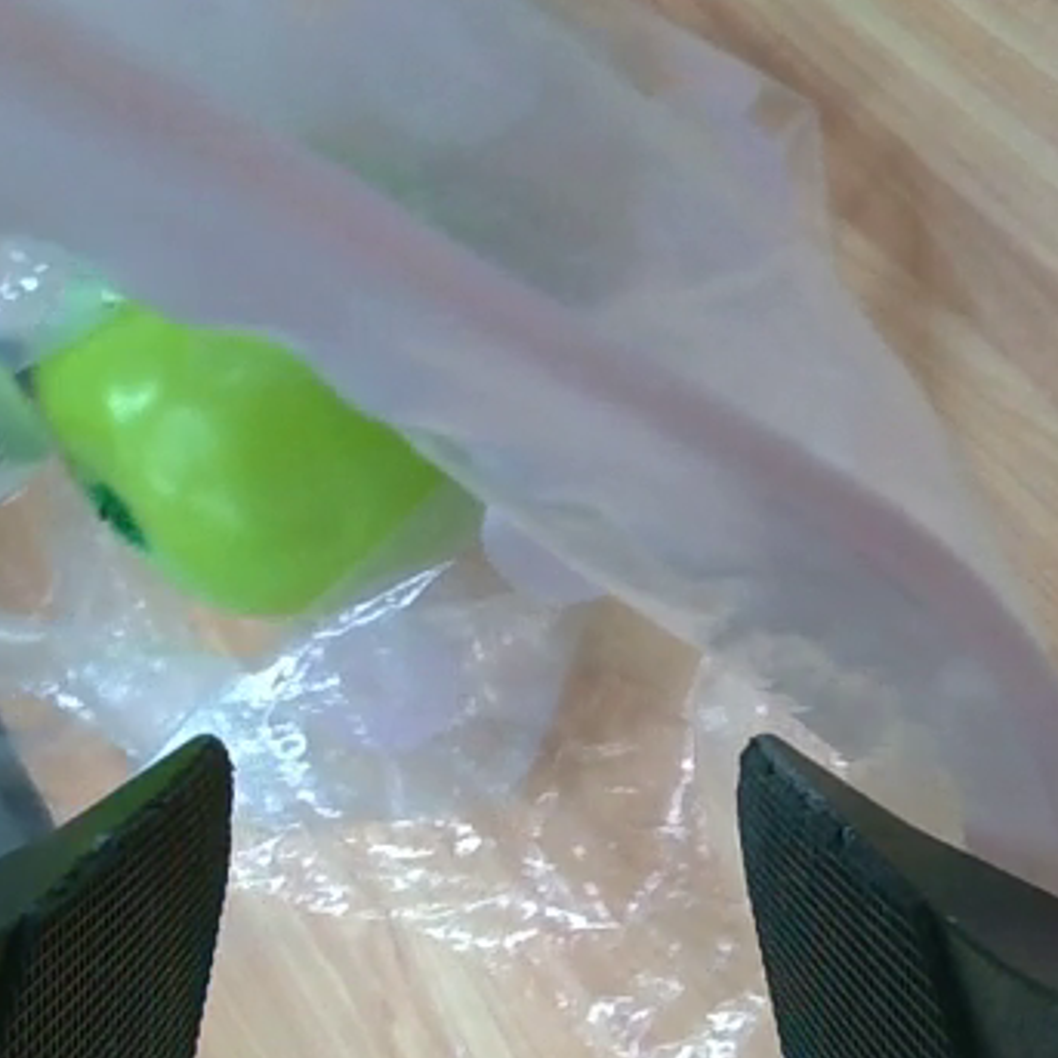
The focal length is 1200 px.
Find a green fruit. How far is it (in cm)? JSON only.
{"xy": [223, 458], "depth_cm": 18.8}
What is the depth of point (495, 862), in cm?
24.3
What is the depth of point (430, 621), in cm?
24.2
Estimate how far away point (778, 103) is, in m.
0.196
